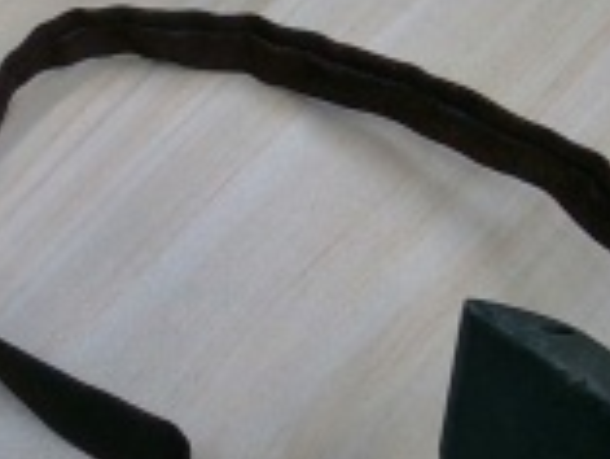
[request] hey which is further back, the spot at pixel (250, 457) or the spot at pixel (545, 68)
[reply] The spot at pixel (545, 68)
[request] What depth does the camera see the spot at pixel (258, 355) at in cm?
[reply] Around 15.9 cm
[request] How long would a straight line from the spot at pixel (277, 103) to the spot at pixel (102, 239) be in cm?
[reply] Around 5.0 cm
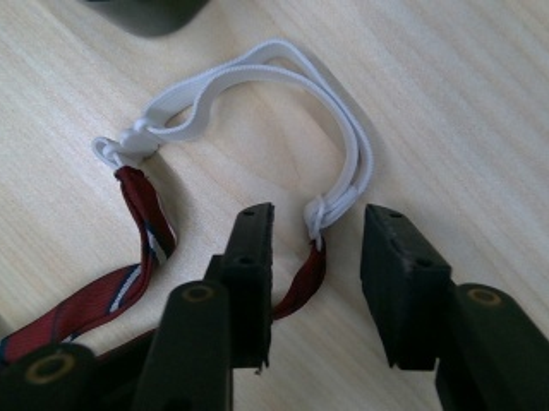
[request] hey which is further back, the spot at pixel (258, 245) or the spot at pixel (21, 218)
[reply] The spot at pixel (21, 218)
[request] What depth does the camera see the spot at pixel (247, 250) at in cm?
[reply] Around 7.5 cm
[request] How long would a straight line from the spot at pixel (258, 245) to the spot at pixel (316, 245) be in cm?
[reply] Around 4.5 cm
